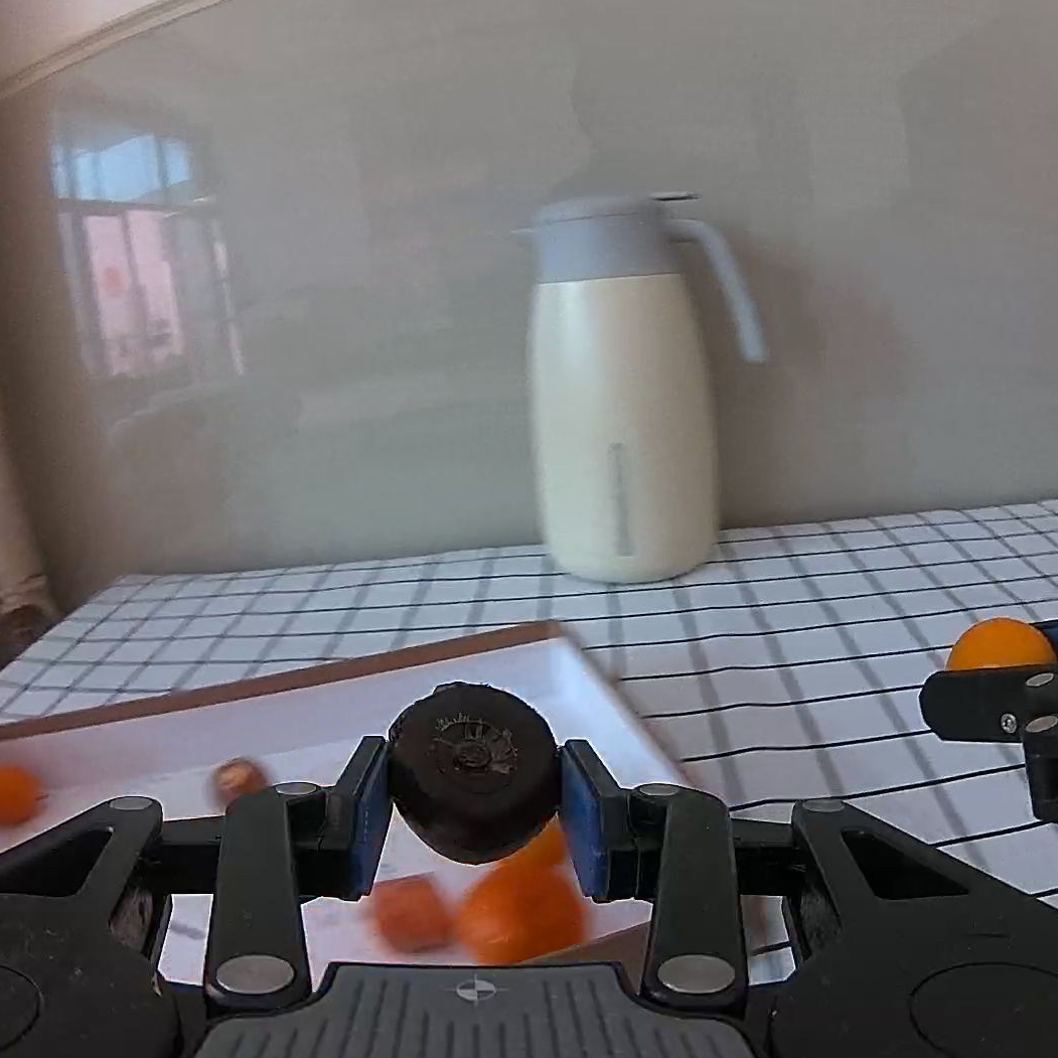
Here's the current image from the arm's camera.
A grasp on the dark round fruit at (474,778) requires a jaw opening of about 1.3 in.
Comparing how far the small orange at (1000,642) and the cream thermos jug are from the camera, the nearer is the small orange.
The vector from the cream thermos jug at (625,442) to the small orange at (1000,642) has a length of 13.6 in.
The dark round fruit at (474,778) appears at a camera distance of 5.4 in.
